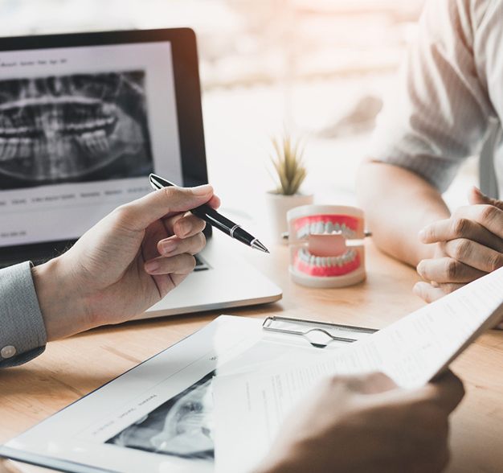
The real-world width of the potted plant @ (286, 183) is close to 48mm.
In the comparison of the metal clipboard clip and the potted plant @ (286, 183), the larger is the potted plant.
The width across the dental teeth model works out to 84mm.
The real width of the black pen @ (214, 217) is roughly 13mm.
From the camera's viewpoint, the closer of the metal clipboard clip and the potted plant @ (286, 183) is the metal clipboard clip.
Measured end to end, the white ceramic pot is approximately 61mm.
